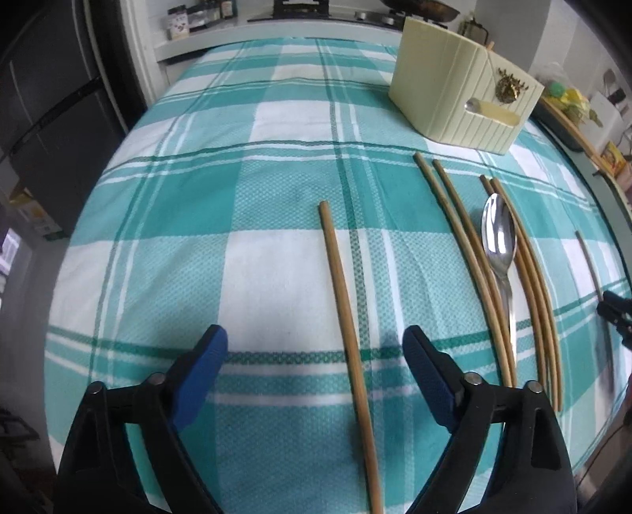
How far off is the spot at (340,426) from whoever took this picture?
Around 10.2 cm
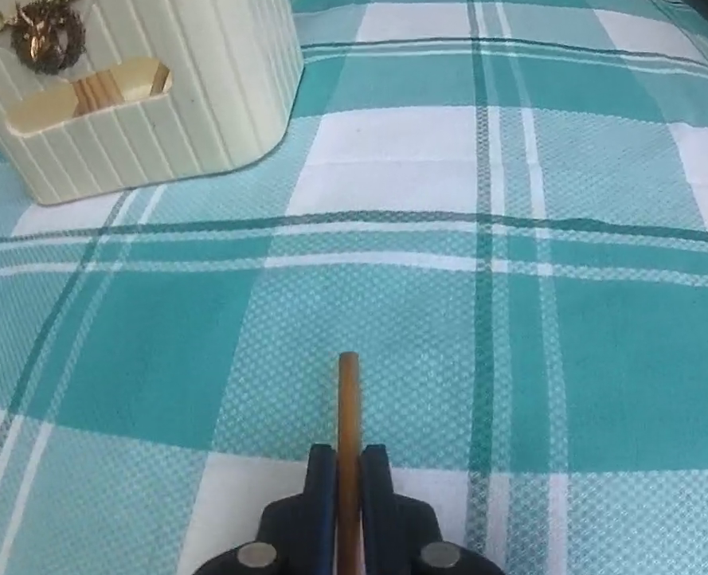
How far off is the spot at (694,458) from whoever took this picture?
Around 11.2 cm
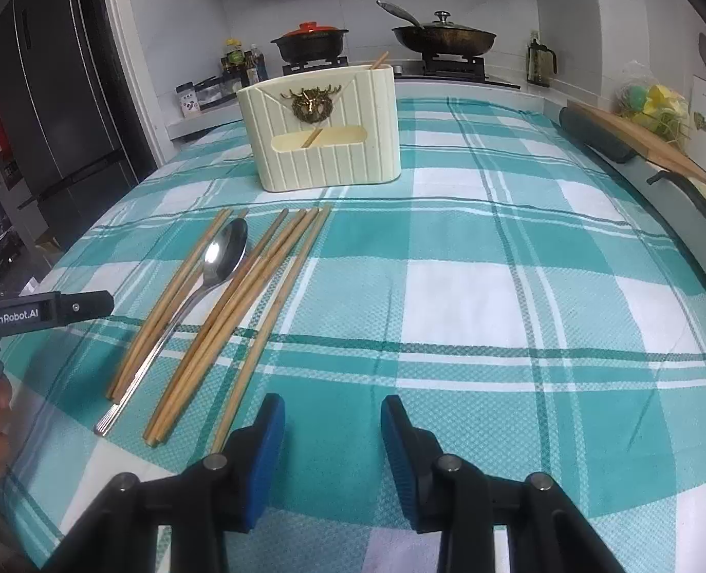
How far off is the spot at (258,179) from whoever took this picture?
Around 38.2 cm
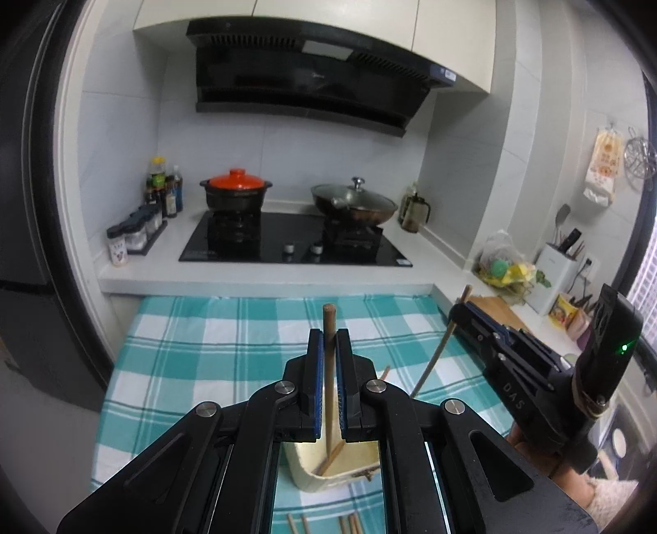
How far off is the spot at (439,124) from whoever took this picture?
Around 98.3 cm
